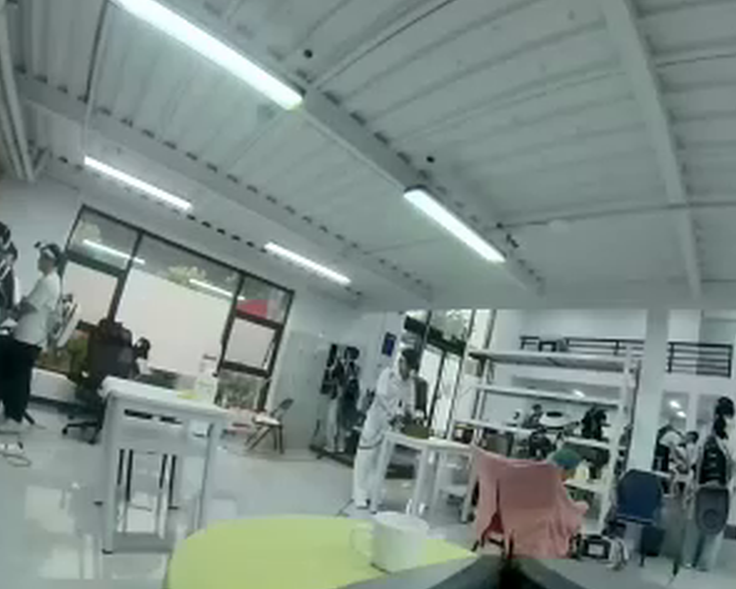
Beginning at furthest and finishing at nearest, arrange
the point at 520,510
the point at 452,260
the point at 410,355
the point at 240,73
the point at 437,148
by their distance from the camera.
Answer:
the point at 452,260
the point at 410,355
the point at 437,148
the point at 240,73
the point at 520,510

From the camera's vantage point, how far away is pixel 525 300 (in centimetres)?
501.2

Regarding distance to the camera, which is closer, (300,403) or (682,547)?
(682,547)

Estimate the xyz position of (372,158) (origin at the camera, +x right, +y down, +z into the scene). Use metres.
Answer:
(0.009, -1.097, 3.153)

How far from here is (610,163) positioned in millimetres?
2449

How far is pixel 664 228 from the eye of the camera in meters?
2.779

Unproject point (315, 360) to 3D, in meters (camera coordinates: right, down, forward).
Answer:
(-0.799, 0.966, 5.831)

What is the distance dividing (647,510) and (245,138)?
5251 mm

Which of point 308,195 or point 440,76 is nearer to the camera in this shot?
point 440,76

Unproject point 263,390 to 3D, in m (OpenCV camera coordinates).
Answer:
(-1.605, 1.380, 5.784)

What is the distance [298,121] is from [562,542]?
3.810 m

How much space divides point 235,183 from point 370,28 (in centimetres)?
284.7

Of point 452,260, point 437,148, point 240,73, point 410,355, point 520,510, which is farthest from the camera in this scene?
point 452,260

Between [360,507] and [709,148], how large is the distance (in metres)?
4.189

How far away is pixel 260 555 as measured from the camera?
23.67 inches

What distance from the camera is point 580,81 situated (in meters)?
1.963

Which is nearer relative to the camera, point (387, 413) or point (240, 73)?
point (240, 73)

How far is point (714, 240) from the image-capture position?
2.568 m

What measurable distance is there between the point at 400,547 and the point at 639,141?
9.174ft

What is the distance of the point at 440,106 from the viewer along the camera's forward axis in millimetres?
2654

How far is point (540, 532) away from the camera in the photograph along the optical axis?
174.7 cm

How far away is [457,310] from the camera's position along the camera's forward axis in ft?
18.240

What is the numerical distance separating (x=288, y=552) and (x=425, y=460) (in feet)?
9.045
